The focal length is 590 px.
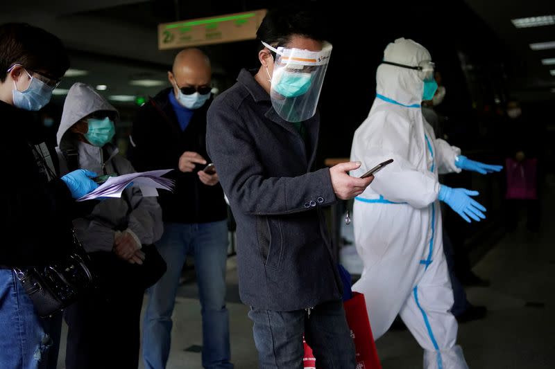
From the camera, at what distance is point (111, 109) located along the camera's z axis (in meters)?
2.40

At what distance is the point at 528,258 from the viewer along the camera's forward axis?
252 inches

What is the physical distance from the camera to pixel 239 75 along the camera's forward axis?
1839 millimetres

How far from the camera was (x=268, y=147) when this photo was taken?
1.74 metres

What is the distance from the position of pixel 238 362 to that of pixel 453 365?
1277mm

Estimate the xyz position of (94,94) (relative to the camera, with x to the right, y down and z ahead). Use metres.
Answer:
(-0.74, -0.36, 2.37)

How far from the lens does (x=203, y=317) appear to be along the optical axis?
9.71 feet

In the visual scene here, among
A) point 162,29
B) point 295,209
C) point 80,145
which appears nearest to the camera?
point 295,209

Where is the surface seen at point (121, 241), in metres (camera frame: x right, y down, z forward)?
(-0.60, 0.22, 2.26)

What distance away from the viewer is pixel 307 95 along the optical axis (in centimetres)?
179

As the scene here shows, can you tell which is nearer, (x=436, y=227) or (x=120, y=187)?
(x=120, y=187)

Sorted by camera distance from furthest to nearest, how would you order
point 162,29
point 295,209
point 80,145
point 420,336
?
1. point 162,29
2. point 420,336
3. point 80,145
4. point 295,209

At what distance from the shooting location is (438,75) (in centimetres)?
409

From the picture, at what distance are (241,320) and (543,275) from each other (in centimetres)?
311

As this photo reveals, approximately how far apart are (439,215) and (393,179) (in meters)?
0.45

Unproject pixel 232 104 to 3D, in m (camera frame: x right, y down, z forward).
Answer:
(-0.13, -0.24, 1.74)

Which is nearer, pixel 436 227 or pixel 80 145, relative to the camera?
pixel 80 145

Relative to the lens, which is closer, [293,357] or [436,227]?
[293,357]

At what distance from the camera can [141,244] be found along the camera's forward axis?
93.1 inches

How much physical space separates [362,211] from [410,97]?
1.96 feet

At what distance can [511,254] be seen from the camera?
667 centimetres

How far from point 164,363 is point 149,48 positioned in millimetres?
4485

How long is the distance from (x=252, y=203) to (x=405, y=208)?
1.28m
